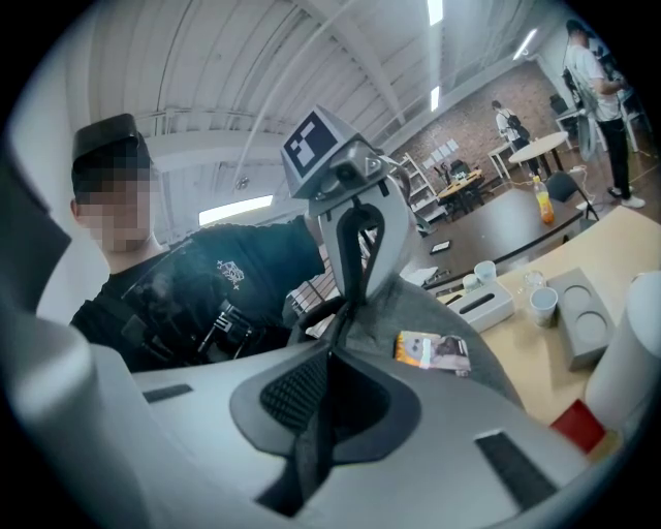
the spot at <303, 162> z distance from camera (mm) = 136
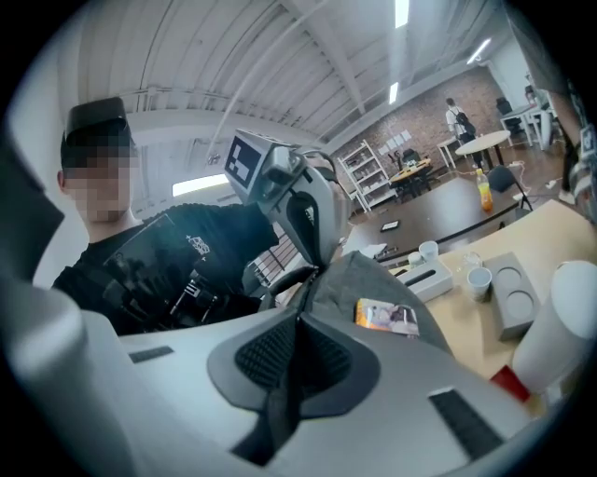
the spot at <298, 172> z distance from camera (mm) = 151
